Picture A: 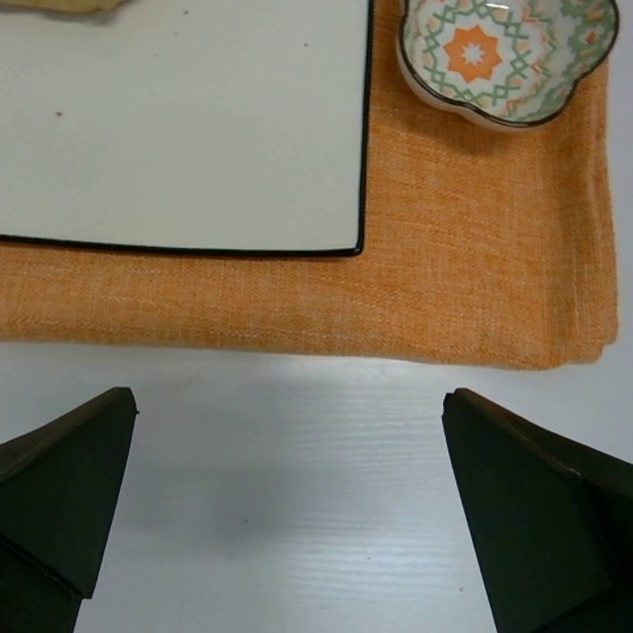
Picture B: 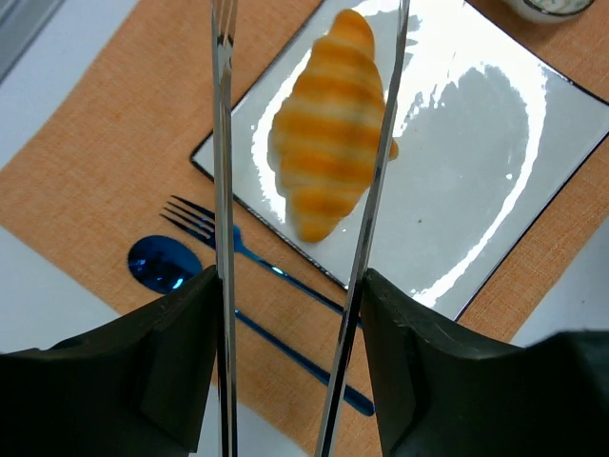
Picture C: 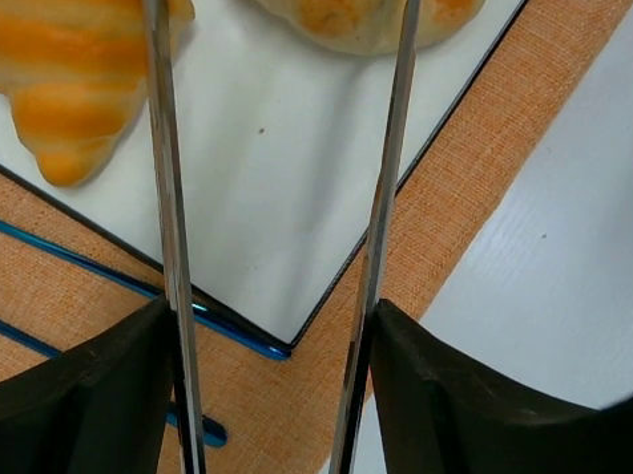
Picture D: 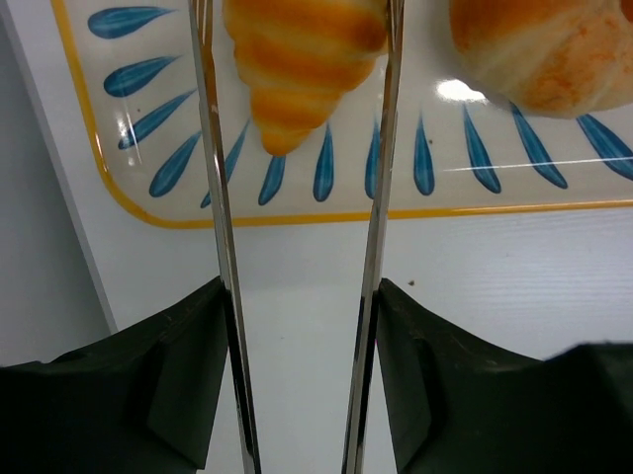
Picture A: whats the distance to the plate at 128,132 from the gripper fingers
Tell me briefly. Looks like 16.1 centimetres.
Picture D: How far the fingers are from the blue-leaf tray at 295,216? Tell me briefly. Estimated at 9.5 centimetres.
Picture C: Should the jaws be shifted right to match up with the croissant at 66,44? No.
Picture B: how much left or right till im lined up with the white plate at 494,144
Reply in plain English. 14.2 centimetres to the right to line up with the white plate at 494,144.
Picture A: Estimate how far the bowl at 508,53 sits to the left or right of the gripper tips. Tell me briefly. 11.1 centimetres to the right or so.
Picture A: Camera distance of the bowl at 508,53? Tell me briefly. Maybe 25.8 centimetres.
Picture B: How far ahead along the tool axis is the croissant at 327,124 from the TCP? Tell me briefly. Estimated 11.1 centimetres.
